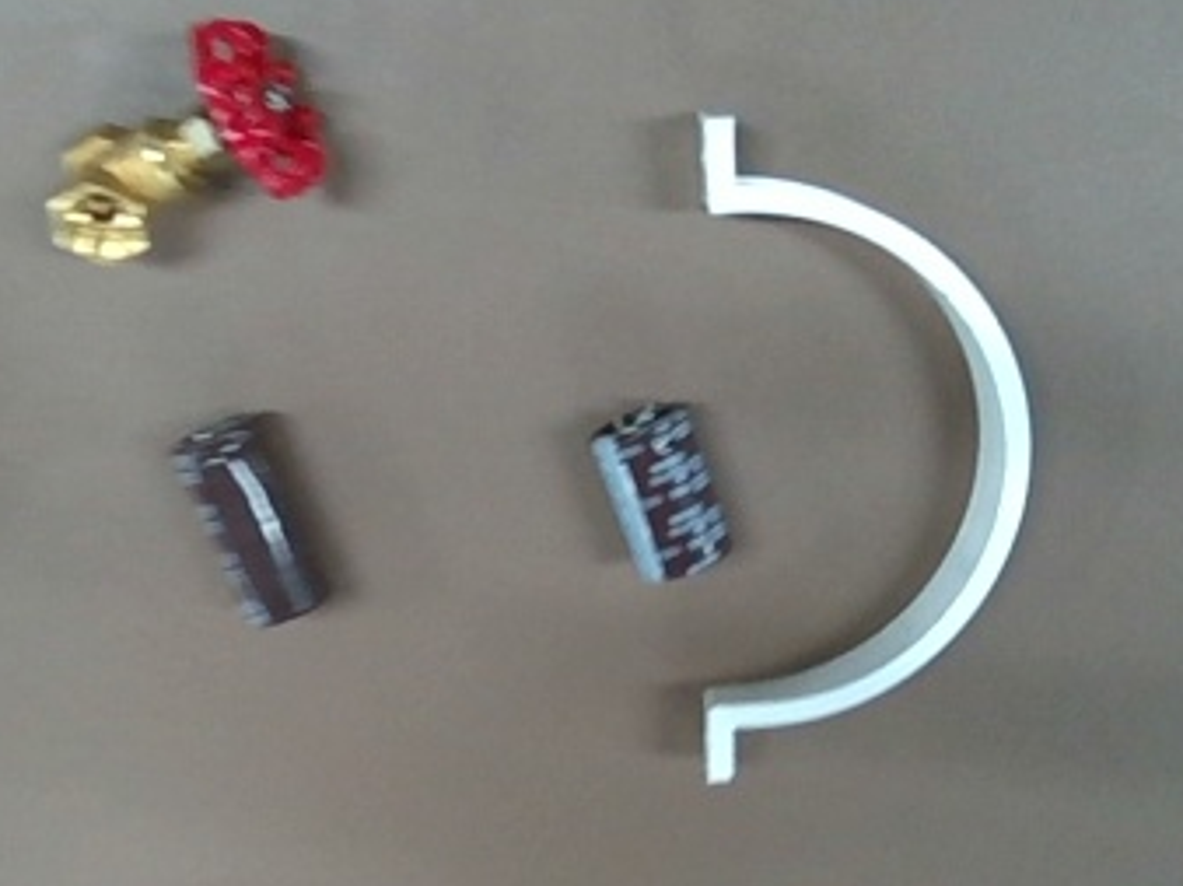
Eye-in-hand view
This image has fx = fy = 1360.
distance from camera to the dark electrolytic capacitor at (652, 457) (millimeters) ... 392
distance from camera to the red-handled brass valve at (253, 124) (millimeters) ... 354
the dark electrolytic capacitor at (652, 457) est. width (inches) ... 1.1
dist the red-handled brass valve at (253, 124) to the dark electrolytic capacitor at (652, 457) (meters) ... 0.143
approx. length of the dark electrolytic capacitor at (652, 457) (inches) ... 2.0
